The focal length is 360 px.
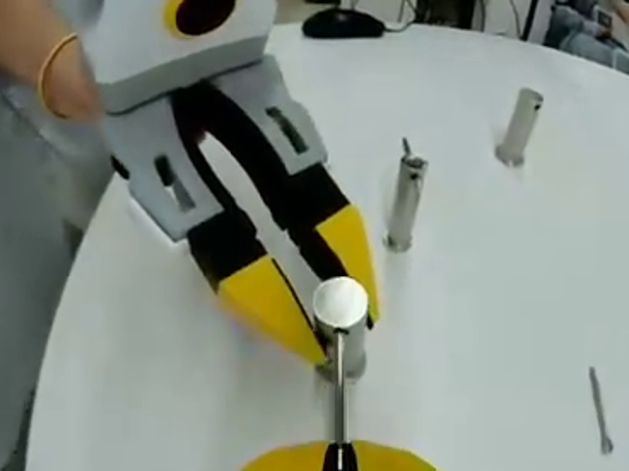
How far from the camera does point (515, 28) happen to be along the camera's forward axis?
59.75 inches

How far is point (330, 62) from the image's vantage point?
0.385 meters

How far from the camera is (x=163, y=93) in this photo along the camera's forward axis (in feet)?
0.426

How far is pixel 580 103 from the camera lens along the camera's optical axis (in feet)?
1.132

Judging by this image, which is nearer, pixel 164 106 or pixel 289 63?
pixel 164 106

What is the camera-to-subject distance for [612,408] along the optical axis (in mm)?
135

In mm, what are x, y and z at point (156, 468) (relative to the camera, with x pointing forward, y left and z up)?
(138, 80, -111)

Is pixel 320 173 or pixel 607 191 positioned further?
pixel 607 191

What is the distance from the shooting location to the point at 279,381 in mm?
166

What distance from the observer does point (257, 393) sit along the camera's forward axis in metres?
0.163

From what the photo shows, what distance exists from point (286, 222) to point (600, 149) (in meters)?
0.345

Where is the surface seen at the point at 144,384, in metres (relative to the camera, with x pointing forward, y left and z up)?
(0.167, 0.092, -0.077)

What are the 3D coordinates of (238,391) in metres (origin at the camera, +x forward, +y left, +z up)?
(0.164, 0.038, -0.076)

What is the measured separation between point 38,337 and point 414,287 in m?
0.286

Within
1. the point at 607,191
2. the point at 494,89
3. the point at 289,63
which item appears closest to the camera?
the point at 607,191

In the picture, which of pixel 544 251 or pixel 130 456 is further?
pixel 544 251

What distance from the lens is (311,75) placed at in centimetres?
36.2

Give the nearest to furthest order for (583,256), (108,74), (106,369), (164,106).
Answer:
(108,74) → (164,106) → (106,369) → (583,256)

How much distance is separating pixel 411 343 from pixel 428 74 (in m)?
0.312

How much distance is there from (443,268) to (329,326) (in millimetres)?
111

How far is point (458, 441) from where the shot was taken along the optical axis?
5.52 inches

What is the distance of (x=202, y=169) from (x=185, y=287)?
0.313 feet
